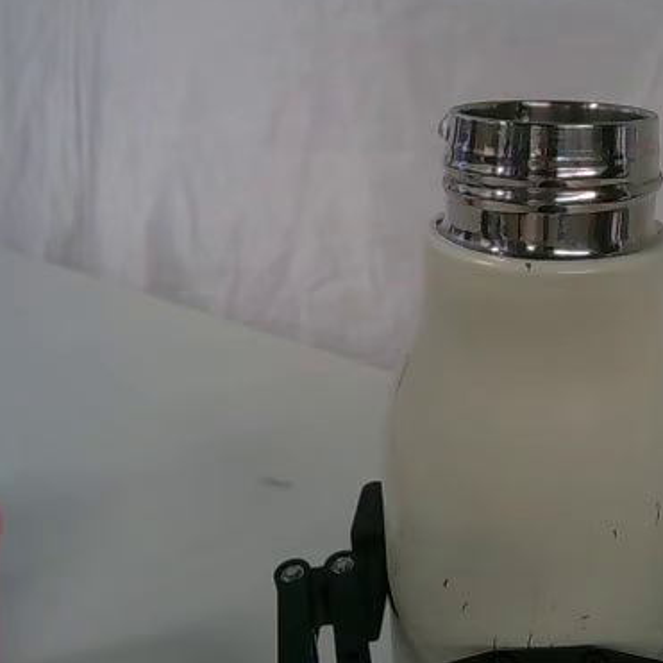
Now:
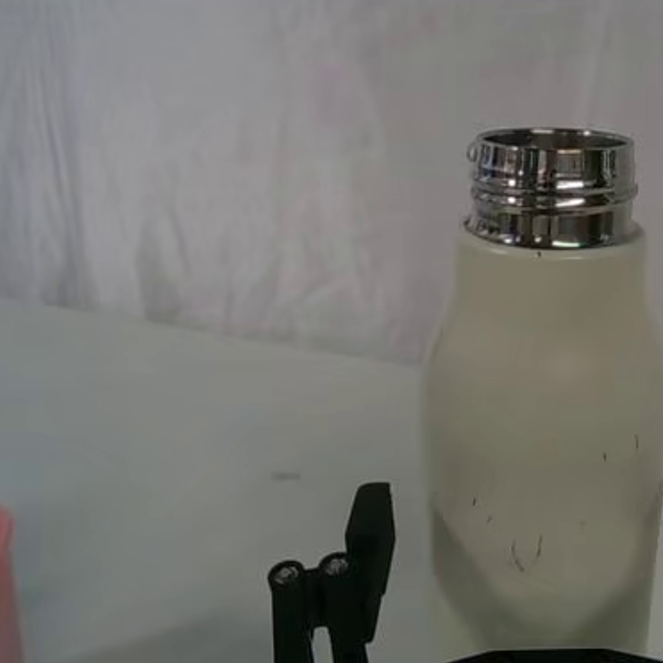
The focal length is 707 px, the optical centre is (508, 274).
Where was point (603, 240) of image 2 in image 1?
moved
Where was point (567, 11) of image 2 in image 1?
[619, 44]
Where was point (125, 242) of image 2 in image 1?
[138, 209]
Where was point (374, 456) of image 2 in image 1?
[368, 472]
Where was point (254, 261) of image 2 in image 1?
[266, 248]
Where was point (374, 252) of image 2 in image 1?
[389, 257]
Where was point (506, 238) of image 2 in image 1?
moved
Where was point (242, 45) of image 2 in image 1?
[283, 30]
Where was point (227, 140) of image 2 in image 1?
[255, 123]
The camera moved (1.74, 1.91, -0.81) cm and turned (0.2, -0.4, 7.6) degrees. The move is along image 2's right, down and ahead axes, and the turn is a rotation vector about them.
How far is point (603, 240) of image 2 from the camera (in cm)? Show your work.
In image 1: it moved, so can't triangulate
Depth: about 14.7 cm
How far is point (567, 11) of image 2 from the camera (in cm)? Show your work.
In image 1: (619, 44)
Lens distortion: small
Corrected for the turn = (619, 44) rotated by (-0.2, 0.4, -7.6) degrees = (593, 34)
Shift in x = 593 - 567 = 26 px
Pixels from centre = 593 - 508 = 85 px
Depth = (focal length * move right - pixels from centre * move ahead) / shift = (707 * 1.74 - 85 * (-0.81)) / 26 = (1230.18 - (-68.85)) / 26 = 1299.03 / 26 = 50.0 cm
